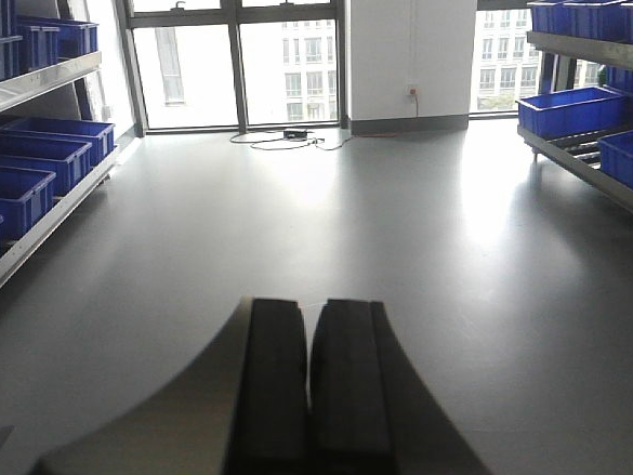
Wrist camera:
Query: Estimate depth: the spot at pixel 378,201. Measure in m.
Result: 2.69
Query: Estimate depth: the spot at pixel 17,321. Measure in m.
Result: 1.81
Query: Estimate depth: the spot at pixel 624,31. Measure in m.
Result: 2.28
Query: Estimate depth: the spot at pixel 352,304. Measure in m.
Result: 0.12
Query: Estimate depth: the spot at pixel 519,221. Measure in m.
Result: 2.40
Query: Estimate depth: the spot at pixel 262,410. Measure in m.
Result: 0.09
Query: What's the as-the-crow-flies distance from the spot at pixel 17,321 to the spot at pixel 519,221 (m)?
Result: 2.03
